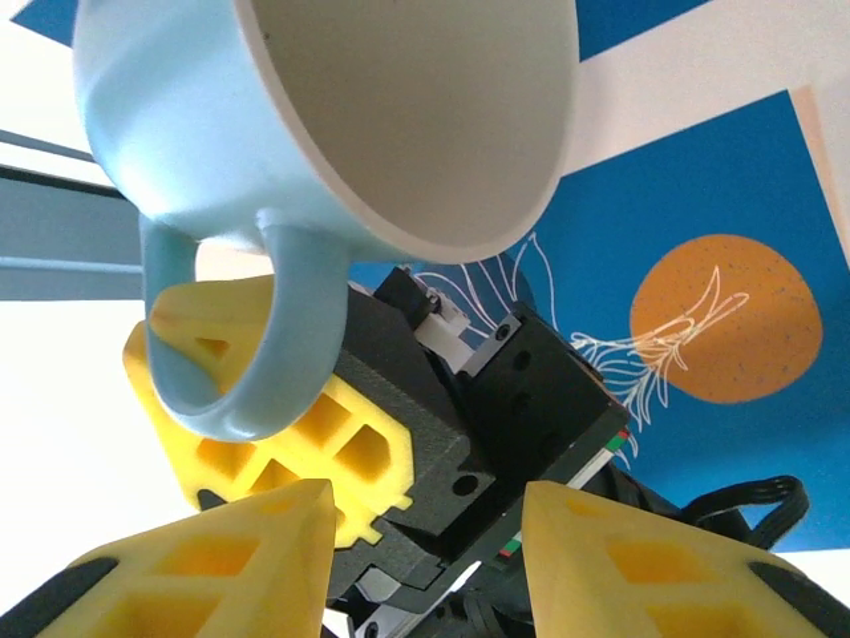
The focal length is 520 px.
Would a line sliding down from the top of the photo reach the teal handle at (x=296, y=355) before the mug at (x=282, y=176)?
no
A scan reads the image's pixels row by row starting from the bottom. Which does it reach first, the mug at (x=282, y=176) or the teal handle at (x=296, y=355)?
the teal handle
